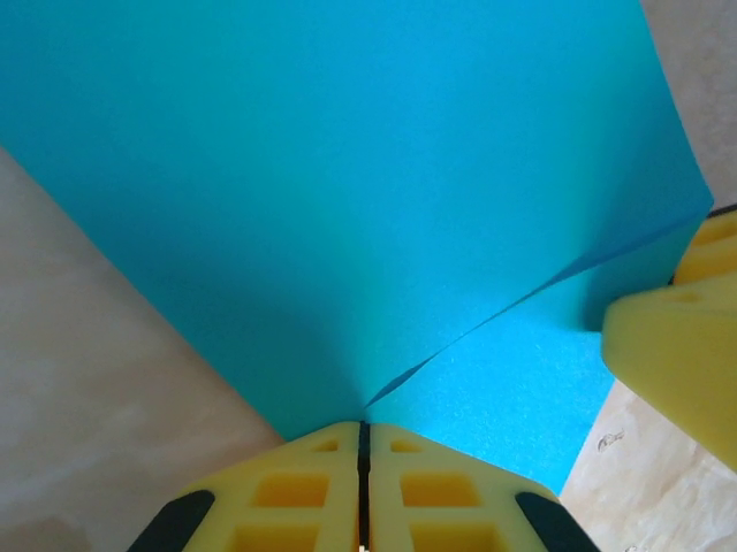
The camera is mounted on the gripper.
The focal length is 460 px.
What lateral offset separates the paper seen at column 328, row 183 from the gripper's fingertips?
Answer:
Left 6 millimeters.
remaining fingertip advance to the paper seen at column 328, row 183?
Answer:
6 millimeters.
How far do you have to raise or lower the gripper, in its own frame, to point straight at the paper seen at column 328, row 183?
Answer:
Up 53 millimeters.
